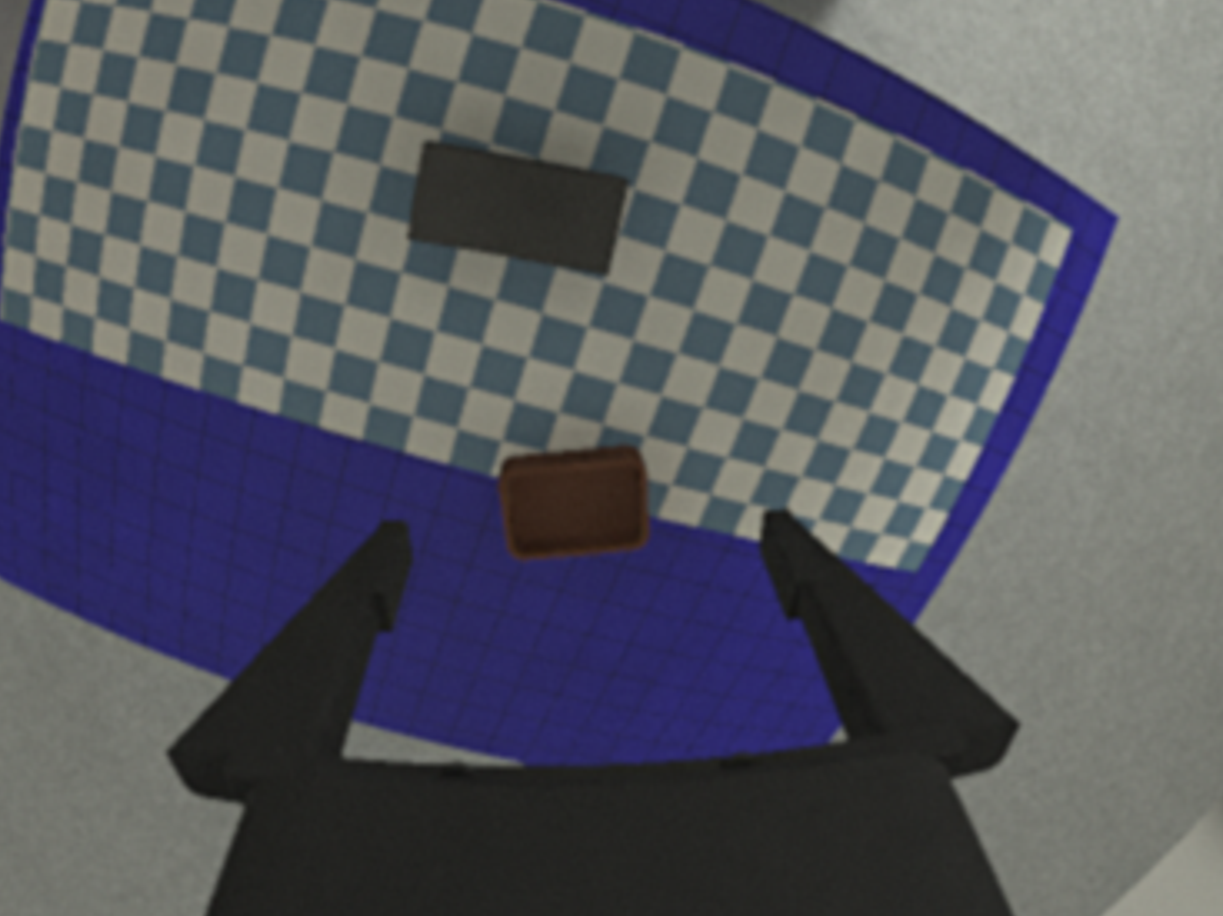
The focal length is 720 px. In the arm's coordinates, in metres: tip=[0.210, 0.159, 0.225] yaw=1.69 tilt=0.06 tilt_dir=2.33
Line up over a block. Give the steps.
Block: pixel (518, 208)
Spot straight below the gripper: (551, 275)
Error right in the image: about -0.016 m
Error up in the image: about 0.043 m
Image right, in the arm's axes = (cos(yaw), sin(yaw)) = (cos(1.69), sin(1.69)) = (-0.119, 0.993)
Image up, in the arm's axes = (-sin(yaw), cos(yaw)) = (-0.993, -0.119)
Move = error right * image right + error up * image up = -0.016 * (-0.119, 0.993) + 0.043 * (-0.993, -0.119) = (-0.041, -0.021) m
New position = tip + move = (0.210, 0.159) + (-0.041, -0.021) = (0.169, 0.138) m
Distance to move = sqrt((-0.041)^2 + (-0.021)^2) = 0.046 m
Already lined up (within 0.02 m)? 0.046 >= 0.02, so no
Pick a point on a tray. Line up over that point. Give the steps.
Tray: pixel (574, 501)
Spot straight below the gripper: (551, 275)
Error right in the image: about 0.010 m
Error up in the image: about -0.144 m
Image right, in the arm's axes = (cos(yaw), sin(yaw)) = (cos(1.69), sin(1.69)) = (-0.119, 0.993)
Image up, in the arm's axes = (-sin(yaw), cos(yaw)) = (-0.993, -0.119)
Move = error right * image right + error up * image up = 0.010 * (-0.119, 0.993) + (-0.144) * (-0.993, -0.119) = (0.142, 0.027) m
New position = tip + move = (0.210, 0.159) + (0.142, 0.027) = (0.352, 0.186) m
Distance to move = sqrt(0.142^2 + 0.027^2) = 0.145 m
Already lined up (within 0.02 m)? 0.145 >= 0.02, so no
